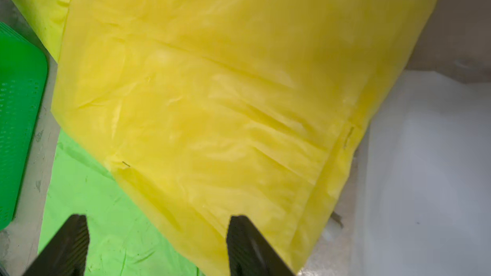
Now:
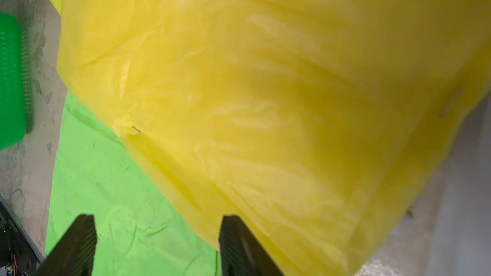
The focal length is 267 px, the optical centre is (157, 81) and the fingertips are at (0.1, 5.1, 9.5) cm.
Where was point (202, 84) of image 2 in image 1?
[181, 125]
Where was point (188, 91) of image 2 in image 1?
[170, 131]
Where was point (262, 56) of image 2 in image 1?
[225, 104]
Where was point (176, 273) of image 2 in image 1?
out of view
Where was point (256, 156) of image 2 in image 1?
[223, 182]
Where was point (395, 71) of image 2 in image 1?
[311, 117]
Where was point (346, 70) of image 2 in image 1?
[282, 116]
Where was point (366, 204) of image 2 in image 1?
[301, 214]
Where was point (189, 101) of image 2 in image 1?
[171, 139]
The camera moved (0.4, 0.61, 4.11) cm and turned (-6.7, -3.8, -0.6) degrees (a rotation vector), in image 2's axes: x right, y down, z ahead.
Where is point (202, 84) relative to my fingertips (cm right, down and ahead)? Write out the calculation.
Match in image 1: (181, 125)
Lens distortion: small, but non-square pixels can throw off triangulation
Depth by eye ≈ 15.8 cm
Right of the camera = (x - centre x) · depth / focal length = (202 - 157) · 15.8 / 267 = 2.7 cm
Down from the camera = (y - centre y) · depth / focal length = (84 - 81) · 15.8 / 267 = 0.2 cm
From the fingertips = (right, down, depth) - fingertips = (2.7, 0.2, 15.8) - (0.1, 5.1, 9.5) = (2.6, -4.9, 6.3) cm
Is that point where the fingertips would close? no
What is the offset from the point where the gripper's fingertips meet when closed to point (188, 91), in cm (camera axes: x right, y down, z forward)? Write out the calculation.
Match in image 1: (170, 131)
Lens distortion: small
With the camera's turn undone = (170, 131) rotated by (6.7, 3.8, 0.6) degrees = (187, 100)
Shift in y = 100 - 91 = 9 px, too small to triangulate
Depth by eye ≈ 16.6 cm
Right of the camera = (x - centre x) · depth / focal length = (188 - 157) · 16.6 / 267 = 1.9 cm
Down from the camera = (y - centre y) · depth / focal length = (91 - 81) · 16.6 / 267 = 0.6 cm
From the fingertips = (right, down, depth) - fingertips = (1.9, 0.6, 16.6) - (0.1, 5.1, 9.5) = (1.8, -4.5, 7.1) cm
Is that point where the fingertips would close? no
